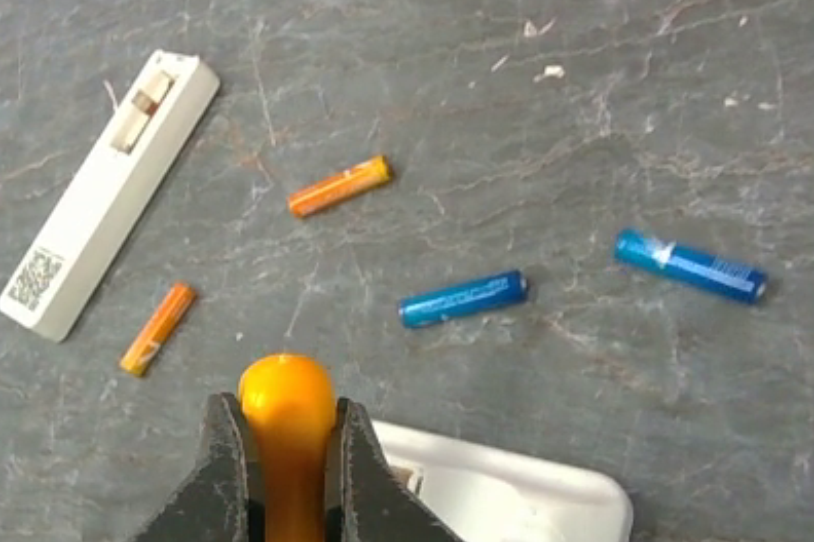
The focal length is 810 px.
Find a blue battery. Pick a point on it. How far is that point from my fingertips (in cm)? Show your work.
Where the fingertips would meet: pixel (298, 419), depth ≈ 14.9 cm
Blue battery: pixel (722, 278), depth ≈ 22.9 cm
Forward = object depth - fingertip depth = 22.9 - 14.9 = 8.0 cm
Right of the fingertips ≈ 12.0 cm
Down from the fingertips ≈ -3.1 cm
Total distance = sqrt(forward^2 + right^2 + down^2) = sqrt(8.0^2 + 12.0^2 + (-3.1)^2) = 14.8 cm
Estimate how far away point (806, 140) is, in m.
0.240
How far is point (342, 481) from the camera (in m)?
0.114
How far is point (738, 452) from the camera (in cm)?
21.4
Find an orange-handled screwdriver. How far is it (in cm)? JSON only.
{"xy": [288, 403], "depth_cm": 12.7}
